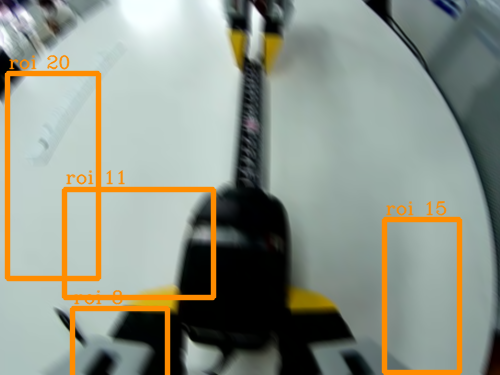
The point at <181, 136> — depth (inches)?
8.7 in.
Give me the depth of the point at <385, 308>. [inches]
5.4 in.
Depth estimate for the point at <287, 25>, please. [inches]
13.3 in.
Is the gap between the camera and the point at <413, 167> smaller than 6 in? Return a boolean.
False
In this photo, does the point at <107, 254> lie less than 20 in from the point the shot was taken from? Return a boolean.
True
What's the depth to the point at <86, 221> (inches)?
7.2 in.
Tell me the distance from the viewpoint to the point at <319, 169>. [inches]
7.7 in.
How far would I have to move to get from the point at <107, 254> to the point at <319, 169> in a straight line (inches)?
7.9 in.
